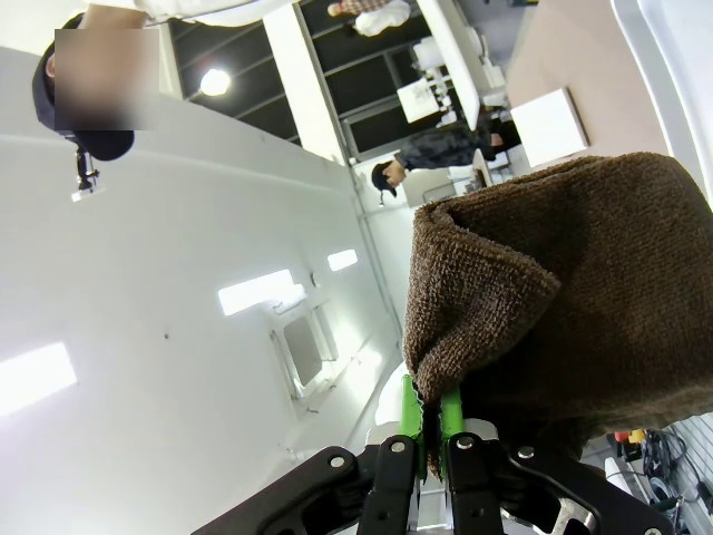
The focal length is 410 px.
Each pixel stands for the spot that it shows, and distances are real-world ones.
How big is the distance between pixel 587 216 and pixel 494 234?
0.03 meters

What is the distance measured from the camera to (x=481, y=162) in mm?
2109

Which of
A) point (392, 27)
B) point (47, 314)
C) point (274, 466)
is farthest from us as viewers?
point (392, 27)

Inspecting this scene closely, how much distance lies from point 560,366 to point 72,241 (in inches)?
77.21

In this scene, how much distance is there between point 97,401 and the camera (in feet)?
4.73

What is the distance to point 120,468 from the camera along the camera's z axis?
1427 mm

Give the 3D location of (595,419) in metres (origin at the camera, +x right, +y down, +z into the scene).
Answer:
(0.090, 0.052, 0.125)

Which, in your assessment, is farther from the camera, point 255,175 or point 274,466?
point 255,175

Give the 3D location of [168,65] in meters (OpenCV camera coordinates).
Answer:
(-2.722, -3.207, 5.079)

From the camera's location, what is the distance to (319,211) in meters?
4.58

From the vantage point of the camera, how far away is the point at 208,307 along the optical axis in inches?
93.57

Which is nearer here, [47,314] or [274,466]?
[47,314]

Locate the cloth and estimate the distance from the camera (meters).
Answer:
(569, 301), 0.119 meters

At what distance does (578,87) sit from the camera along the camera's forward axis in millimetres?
497

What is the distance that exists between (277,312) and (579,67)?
2863 millimetres

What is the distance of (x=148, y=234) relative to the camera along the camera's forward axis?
2.05 meters

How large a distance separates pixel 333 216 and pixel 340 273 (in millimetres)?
825

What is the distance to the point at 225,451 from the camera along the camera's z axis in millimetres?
2104
